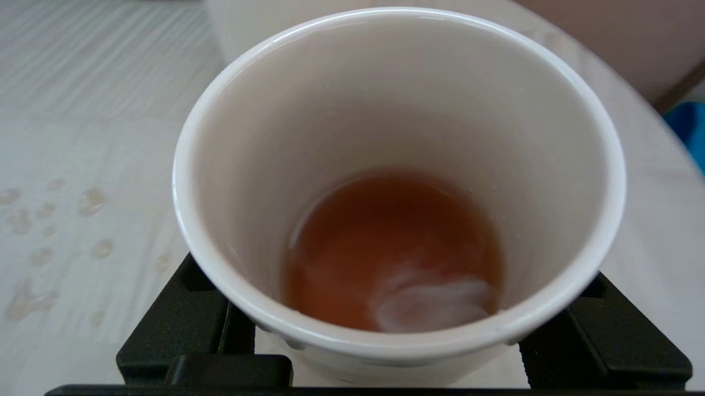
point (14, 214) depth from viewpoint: 18.7 cm.
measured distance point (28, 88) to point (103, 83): 4.8 cm.
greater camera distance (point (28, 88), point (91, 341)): Point (28, 88).
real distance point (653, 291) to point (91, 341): 26.2 cm.
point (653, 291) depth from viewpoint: 16.9 cm.
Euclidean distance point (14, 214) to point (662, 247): 34.5 cm.
